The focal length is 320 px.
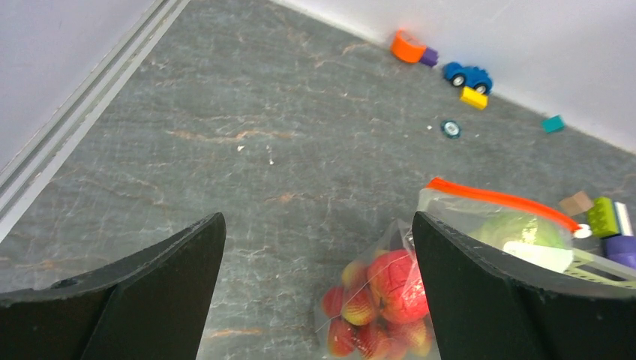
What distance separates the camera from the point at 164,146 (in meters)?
0.428

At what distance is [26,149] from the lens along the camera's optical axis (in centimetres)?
40.4

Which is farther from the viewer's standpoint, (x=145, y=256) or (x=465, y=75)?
(x=465, y=75)

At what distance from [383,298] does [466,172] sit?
337mm

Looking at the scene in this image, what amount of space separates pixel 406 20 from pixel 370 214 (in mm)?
386

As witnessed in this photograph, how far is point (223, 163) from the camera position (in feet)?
1.442

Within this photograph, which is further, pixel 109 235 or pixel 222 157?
pixel 222 157

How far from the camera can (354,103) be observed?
1.788 feet

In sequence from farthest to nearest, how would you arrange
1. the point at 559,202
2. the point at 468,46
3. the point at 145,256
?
the point at 468,46, the point at 559,202, the point at 145,256

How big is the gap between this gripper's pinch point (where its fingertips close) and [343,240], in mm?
295

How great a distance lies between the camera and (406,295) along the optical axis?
279 mm

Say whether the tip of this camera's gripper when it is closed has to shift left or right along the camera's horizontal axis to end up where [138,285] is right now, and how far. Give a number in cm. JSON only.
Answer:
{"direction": "left", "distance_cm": 4.3}

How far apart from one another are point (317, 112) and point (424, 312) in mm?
338

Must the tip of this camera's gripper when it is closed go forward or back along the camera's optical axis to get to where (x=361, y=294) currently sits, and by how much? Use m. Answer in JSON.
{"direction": "forward", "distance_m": 0.173}

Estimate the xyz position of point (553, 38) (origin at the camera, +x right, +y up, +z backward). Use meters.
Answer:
(0.405, 0.250, -0.564)

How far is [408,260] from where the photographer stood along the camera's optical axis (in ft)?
0.946

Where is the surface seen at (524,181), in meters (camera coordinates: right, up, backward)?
(0.356, 0.000, -0.570)

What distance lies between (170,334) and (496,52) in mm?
700

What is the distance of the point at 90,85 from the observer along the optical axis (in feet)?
1.524

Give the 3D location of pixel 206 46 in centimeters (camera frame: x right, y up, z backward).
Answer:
(-18.7, 21.5, -51.7)

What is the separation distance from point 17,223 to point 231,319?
253 millimetres

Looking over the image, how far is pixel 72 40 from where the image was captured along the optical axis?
44.4 centimetres

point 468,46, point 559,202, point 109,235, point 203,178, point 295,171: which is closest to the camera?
point 109,235

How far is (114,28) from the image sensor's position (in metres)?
0.512

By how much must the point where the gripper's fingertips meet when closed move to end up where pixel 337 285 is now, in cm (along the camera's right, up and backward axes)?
(1.9, -10.7, -24.0)

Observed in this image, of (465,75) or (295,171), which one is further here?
(465,75)

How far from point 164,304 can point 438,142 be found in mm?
535
